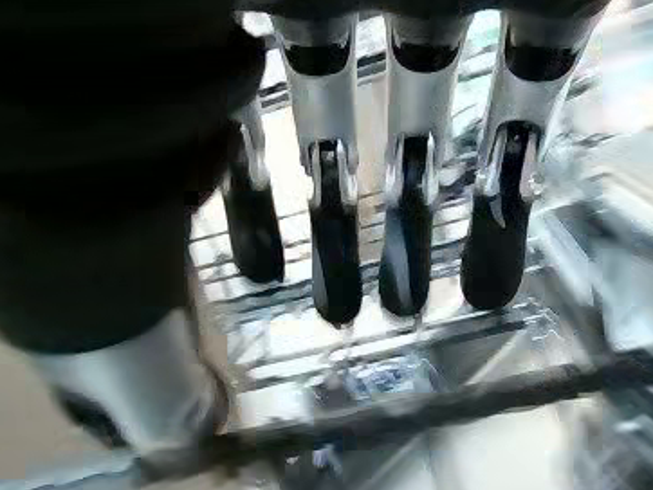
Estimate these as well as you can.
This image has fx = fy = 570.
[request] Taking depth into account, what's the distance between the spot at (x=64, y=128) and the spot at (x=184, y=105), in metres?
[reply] 0.013 m
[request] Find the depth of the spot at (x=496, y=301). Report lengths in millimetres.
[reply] 176 mm
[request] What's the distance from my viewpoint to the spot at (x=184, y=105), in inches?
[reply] 2.7 in
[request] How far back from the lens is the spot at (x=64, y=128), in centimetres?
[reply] 6.5 cm
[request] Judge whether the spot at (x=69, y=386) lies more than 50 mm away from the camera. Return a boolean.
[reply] True
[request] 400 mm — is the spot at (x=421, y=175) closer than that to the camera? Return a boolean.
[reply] True
